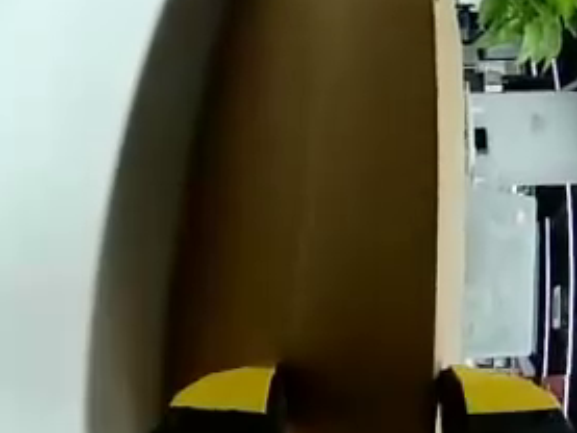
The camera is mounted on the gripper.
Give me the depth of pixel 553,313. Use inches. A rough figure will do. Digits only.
189
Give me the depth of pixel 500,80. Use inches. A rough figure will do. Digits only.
172
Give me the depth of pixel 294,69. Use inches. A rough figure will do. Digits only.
6
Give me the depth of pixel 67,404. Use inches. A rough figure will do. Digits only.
5
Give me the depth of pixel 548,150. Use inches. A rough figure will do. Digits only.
167
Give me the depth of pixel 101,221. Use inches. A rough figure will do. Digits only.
5
